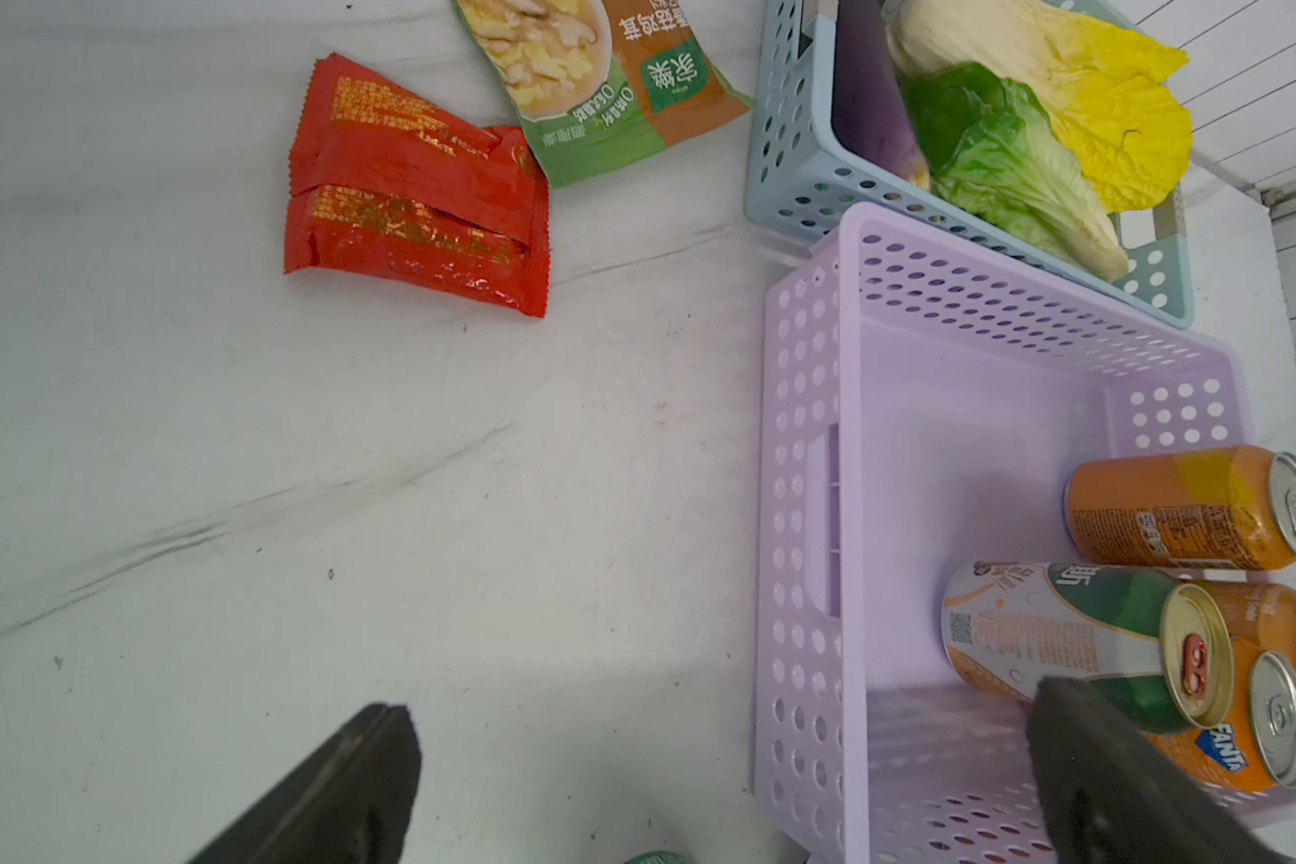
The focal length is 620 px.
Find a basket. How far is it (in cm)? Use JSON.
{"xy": [954, 376], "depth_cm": 39.2}
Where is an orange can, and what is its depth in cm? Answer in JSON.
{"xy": [1200, 510], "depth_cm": 33.6}
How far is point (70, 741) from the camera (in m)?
0.18
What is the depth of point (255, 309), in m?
0.23
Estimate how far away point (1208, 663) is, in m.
0.27
